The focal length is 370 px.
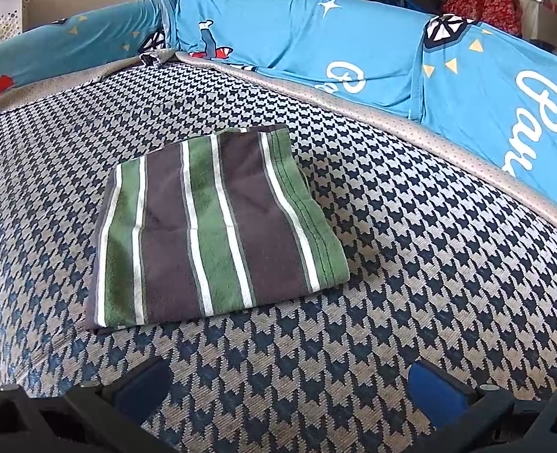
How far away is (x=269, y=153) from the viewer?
351 millimetres

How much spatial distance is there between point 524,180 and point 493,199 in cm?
7.1

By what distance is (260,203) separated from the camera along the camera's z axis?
0.310m

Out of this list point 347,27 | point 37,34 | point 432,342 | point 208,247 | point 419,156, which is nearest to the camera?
point 432,342

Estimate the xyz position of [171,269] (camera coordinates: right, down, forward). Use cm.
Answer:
(-7.9, 3.1, 26.5)

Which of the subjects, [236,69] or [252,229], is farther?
[236,69]

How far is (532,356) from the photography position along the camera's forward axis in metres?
0.216

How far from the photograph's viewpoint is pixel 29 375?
0.210m

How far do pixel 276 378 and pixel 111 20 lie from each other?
891 mm

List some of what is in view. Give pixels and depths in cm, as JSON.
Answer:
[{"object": "seat", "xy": [434, 278], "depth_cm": 27.9}]

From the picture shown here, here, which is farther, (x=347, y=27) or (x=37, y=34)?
(x=37, y=34)

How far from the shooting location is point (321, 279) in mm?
256

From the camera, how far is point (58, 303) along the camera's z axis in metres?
0.260

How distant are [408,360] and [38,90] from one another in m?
0.882

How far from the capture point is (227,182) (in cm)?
33.7

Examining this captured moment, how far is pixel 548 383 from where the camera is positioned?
0.197 m

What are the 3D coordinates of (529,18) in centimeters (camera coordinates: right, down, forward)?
(138.0, -124.3, 148.3)

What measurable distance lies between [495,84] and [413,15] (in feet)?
0.530
